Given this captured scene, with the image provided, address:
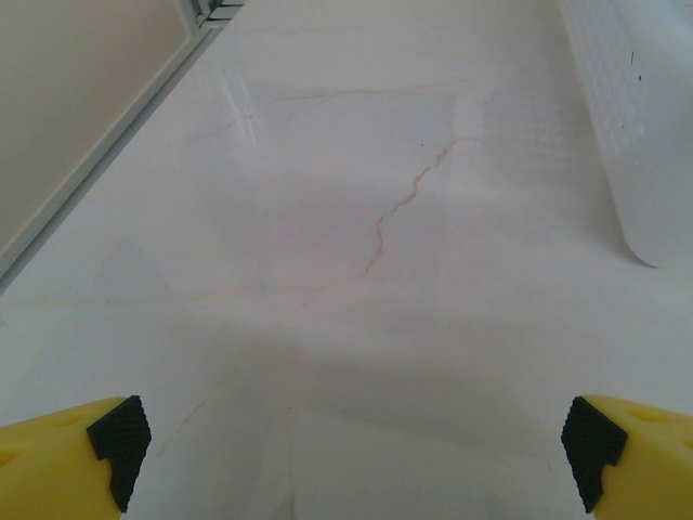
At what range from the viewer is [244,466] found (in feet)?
0.50

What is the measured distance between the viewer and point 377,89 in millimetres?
281

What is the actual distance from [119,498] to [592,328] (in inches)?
6.48

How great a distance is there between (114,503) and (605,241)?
20.0cm

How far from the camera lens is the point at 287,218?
0.22 m

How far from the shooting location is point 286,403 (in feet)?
0.54

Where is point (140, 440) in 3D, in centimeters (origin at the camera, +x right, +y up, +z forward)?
(-4.6, -4.0, 9.3)

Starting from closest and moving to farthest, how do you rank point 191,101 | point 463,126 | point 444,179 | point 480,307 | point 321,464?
point 321,464 < point 480,307 < point 444,179 < point 463,126 < point 191,101

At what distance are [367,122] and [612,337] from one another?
0.17 meters

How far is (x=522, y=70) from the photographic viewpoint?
27.3 cm

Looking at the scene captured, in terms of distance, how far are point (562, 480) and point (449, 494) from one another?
1.44 inches

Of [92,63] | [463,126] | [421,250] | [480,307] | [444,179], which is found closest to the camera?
[480,307]

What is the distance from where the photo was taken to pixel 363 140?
0.25 metres

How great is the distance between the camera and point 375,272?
0.19 metres

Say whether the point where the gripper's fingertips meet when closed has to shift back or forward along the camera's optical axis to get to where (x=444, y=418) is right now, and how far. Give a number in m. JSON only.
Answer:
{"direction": "forward", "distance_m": 0.059}

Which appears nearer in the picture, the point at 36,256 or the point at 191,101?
the point at 36,256

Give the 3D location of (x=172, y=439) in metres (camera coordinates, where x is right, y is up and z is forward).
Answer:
(-0.066, -0.068, 0.160)

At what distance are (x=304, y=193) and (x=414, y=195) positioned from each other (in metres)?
0.06

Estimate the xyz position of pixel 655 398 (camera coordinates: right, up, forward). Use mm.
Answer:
(108, -49, 148)

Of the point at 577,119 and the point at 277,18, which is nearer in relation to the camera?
the point at 577,119

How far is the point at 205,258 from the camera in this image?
21.2cm

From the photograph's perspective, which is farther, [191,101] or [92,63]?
[92,63]

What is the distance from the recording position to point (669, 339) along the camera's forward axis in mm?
159

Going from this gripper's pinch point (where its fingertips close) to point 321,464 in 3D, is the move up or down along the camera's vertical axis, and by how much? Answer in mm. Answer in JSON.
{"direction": "down", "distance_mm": 37}

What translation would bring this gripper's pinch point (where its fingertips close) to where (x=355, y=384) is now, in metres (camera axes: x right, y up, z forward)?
(0.002, -0.013, 0.071)

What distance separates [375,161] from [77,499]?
20.1cm

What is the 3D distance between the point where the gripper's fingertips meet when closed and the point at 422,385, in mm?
74
